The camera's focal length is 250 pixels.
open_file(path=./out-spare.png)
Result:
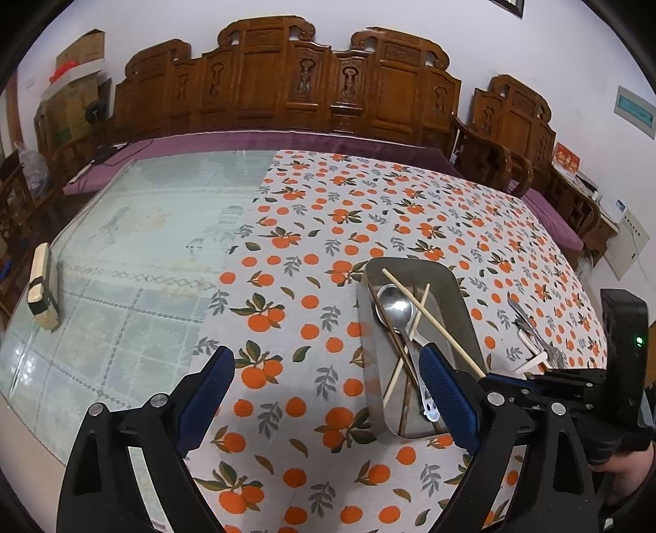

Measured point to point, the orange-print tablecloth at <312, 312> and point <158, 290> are 226 mm apart.
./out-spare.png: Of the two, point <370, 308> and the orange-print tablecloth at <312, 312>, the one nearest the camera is point <370, 308>.
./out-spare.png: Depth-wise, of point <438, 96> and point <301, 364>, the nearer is point <301, 364>.
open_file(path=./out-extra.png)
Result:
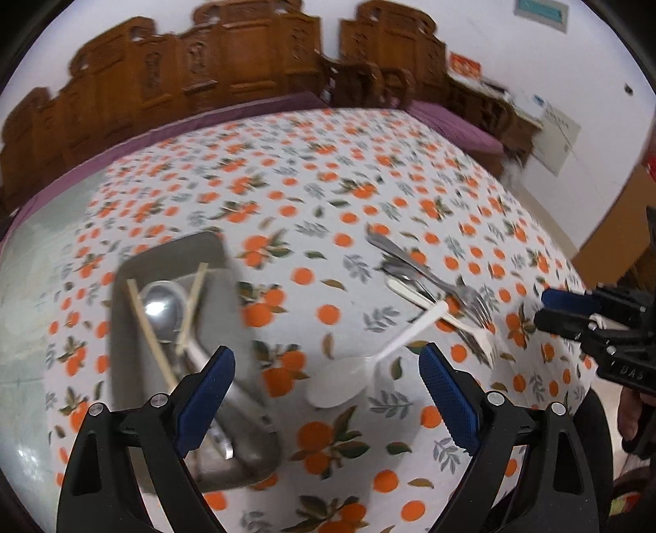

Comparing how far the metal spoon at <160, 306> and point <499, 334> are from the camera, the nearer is the metal spoon at <160, 306>.
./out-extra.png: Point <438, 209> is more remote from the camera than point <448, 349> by 122 mm.
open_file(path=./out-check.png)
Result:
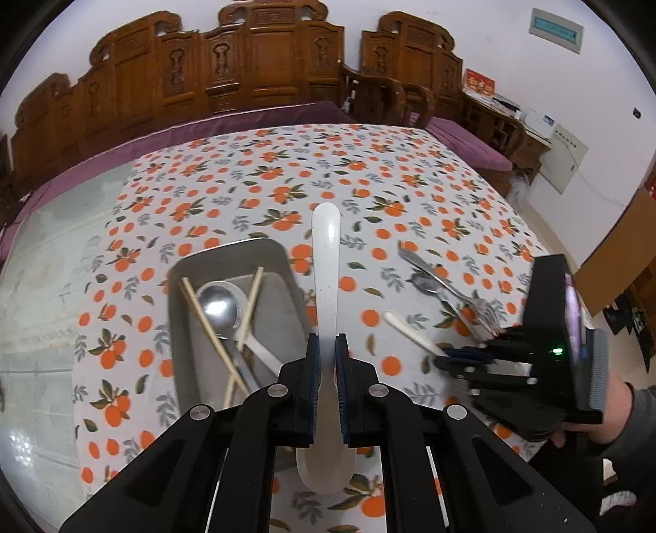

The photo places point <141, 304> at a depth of 245 mm.
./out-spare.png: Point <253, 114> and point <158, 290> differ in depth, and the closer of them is point <158, 290>.
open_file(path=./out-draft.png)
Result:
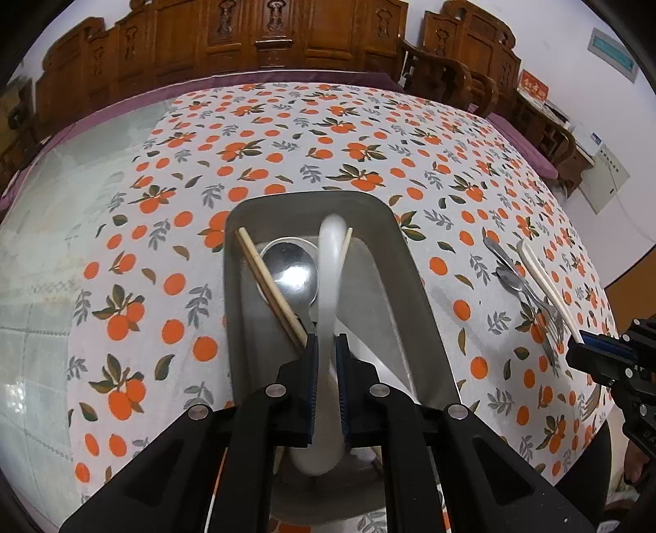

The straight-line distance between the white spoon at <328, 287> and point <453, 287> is 145 mm.
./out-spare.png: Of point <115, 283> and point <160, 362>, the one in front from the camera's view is point <160, 362>.
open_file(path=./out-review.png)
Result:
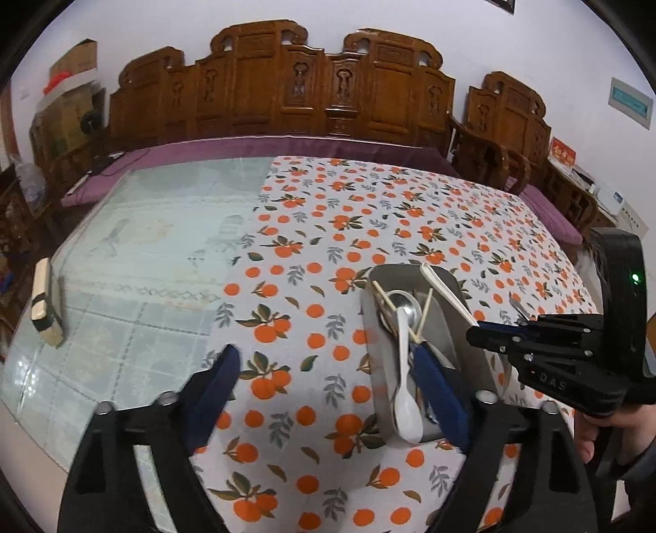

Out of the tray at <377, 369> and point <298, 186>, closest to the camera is the tray at <377, 369>.
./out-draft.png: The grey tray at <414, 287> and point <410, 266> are 15 mm apart.
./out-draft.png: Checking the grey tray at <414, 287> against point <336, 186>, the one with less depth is the grey tray at <414, 287>.
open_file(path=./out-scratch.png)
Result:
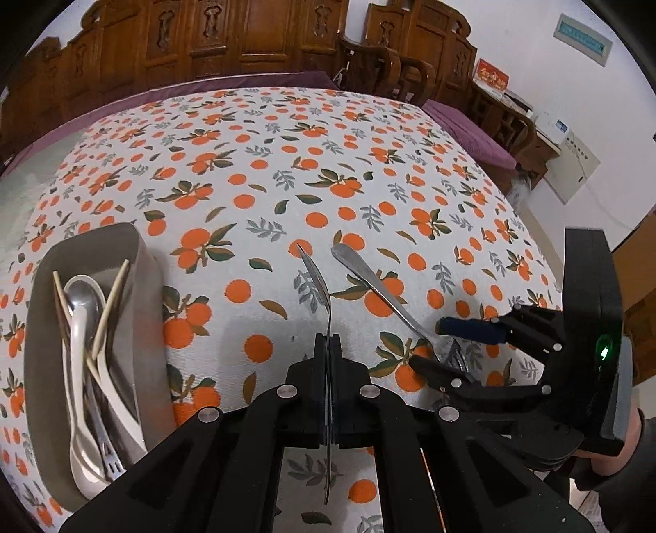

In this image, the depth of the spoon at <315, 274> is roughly 212 mm.
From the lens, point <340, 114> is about 399 mm away.
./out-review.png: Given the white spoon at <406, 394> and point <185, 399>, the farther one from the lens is the white spoon at <406, 394>.
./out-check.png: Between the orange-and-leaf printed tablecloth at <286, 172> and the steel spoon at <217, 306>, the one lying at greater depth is the orange-and-leaf printed tablecloth.
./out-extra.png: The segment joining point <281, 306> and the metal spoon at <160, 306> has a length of 117 mm.
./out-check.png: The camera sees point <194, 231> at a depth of 320 mm.
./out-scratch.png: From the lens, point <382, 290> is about 213 mm away.
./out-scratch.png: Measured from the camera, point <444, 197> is 319 mm away.
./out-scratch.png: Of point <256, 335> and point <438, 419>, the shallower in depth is point <438, 419>.
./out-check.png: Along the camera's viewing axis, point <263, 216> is 347 mm out.
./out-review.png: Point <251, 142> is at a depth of 1025 mm.
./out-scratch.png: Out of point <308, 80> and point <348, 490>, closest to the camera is point <348, 490>.
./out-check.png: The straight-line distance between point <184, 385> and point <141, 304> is 142 mm.
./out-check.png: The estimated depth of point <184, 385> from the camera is 172 mm.
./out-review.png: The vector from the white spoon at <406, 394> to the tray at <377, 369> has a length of 45 mm.
